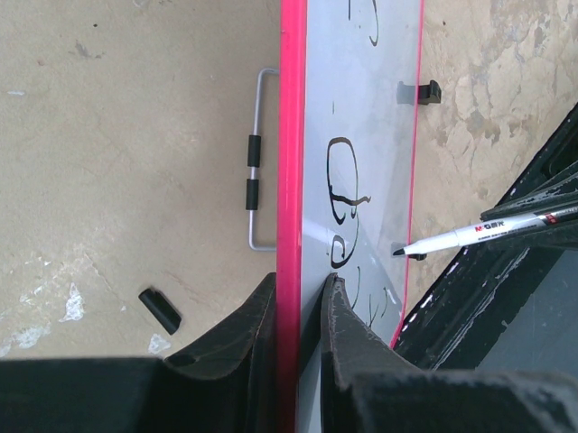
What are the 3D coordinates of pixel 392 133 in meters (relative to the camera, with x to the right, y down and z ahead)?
(0.064, -0.051, 0.233)

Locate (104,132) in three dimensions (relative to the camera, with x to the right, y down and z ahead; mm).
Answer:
(-137, -63, 301)

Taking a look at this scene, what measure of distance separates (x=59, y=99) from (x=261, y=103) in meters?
0.146

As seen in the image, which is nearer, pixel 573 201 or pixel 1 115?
pixel 573 201

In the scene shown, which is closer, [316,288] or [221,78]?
[316,288]

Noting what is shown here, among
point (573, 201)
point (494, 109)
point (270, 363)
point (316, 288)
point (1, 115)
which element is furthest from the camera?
point (494, 109)

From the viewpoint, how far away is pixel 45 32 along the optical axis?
11.21 inches

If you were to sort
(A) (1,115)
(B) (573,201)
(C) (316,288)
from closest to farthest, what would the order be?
(C) (316,288)
(B) (573,201)
(A) (1,115)

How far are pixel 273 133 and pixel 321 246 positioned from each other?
8.64 inches

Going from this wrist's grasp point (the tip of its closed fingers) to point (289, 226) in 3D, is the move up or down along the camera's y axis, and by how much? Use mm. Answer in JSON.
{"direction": "up", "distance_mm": 23}

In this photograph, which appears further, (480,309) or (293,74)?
(480,309)

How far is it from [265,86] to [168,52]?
7.7 centimetres

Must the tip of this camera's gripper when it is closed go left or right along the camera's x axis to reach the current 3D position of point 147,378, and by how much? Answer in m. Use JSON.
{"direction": "left", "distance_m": 0.019}

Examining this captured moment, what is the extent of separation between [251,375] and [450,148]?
37.3 cm

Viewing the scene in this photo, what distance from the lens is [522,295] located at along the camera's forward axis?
0.430 metres

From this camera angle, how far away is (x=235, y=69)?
0.320 m

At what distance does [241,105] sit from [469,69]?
0.238m

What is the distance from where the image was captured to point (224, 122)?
32.2cm

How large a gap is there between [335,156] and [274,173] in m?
0.202

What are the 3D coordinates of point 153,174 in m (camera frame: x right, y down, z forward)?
(-0.105, -0.033, 0.313)

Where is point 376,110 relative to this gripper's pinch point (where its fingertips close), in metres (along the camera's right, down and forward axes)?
(0.039, -0.079, 0.043)

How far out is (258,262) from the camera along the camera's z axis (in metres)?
0.343

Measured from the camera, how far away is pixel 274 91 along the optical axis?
12.98 inches

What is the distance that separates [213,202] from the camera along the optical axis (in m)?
0.327

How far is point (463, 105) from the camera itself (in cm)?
38.5

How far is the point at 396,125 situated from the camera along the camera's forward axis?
243 millimetres

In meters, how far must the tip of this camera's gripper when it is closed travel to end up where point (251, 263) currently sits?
0.198
